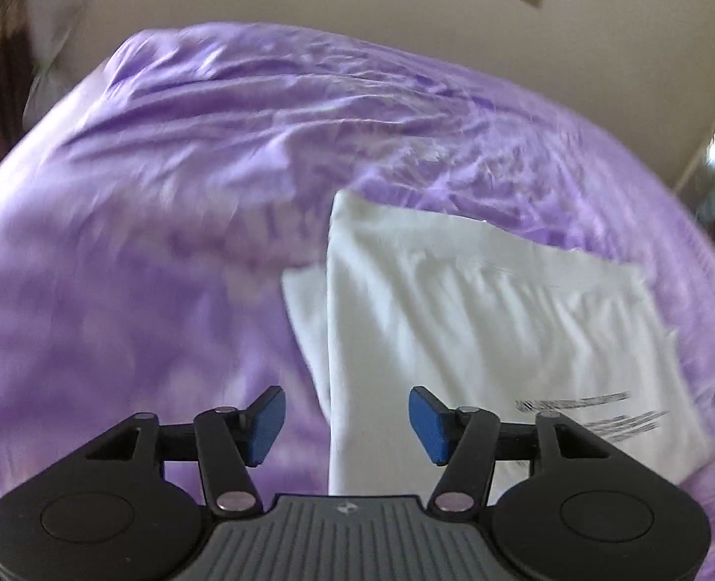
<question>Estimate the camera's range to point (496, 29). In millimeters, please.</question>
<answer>Maybe 1324 mm.</answer>
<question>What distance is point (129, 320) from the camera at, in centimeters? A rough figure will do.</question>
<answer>21 cm, roughly.</answer>
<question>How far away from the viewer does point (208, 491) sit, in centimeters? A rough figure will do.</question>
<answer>Somewhere near 6 cm.</answer>
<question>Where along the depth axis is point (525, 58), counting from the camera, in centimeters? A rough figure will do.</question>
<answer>144 cm from the camera.</answer>
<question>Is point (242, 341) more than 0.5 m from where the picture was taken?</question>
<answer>no</answer>
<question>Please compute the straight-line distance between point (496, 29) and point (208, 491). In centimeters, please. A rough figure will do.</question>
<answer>About 192 cm apart.</answer>
